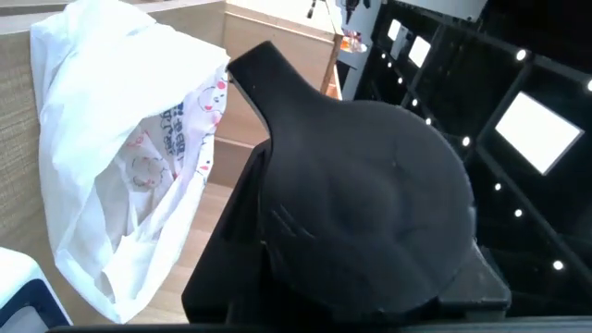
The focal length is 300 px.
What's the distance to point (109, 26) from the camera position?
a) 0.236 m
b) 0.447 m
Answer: a)
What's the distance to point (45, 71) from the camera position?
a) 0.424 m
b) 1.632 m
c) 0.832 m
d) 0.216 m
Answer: d)
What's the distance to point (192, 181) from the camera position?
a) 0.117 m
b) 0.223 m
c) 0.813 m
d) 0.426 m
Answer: d)
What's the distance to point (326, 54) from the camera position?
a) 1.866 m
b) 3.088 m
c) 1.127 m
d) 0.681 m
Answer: d)
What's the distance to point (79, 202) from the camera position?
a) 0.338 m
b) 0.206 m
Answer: b)
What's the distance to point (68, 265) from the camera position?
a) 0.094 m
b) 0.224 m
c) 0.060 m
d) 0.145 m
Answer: b)
